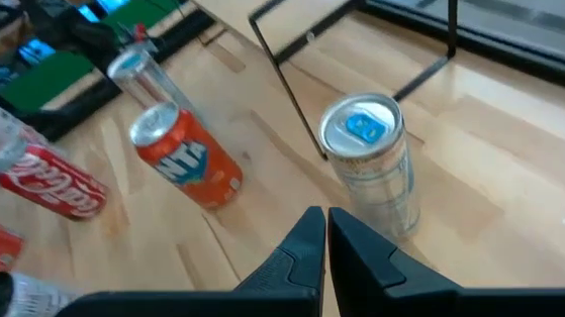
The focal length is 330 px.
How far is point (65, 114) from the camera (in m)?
0.616
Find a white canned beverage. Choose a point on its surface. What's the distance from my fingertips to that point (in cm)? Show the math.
Where the fingertips would meet: at (332, 224), depth ≈ 10.9 cm
White canned beverage: at (361, 133), depth ≈ 19.6 cm
Forward = object depth - fingertip depth = 19.6 - 10.9 = 8.7 cm
Right of the fingertips ≈ 2.5 cm
Down from the fingertips ≈ -3.9 cm
Distance = √(forward² + right² + down²) = √(8.7² + 2.5² + (-3.9)²) = 9.9 cm
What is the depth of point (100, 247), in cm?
42.1
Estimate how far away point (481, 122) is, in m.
0.323
